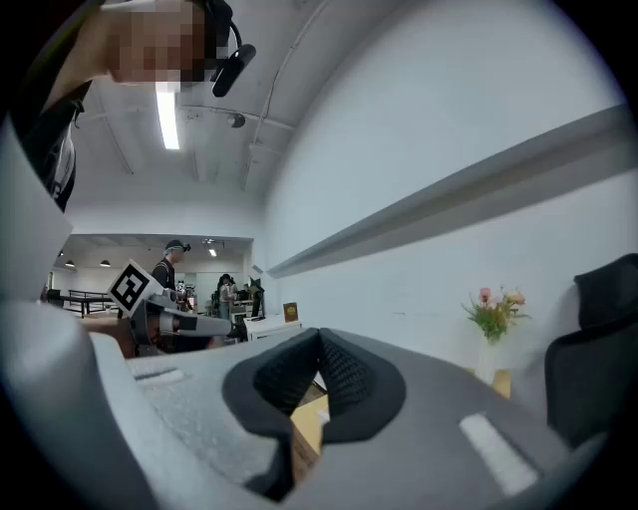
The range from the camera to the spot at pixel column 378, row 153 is 0.697 m.
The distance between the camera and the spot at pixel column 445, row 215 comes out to 0.577 m.
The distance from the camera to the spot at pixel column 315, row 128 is 1.335 m.
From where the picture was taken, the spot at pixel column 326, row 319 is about 1.350 m away.
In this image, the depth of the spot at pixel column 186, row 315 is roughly 0.169 m.
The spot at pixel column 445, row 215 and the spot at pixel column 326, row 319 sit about 1.218 m from each other.
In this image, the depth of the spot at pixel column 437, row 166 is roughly 0.454 m.
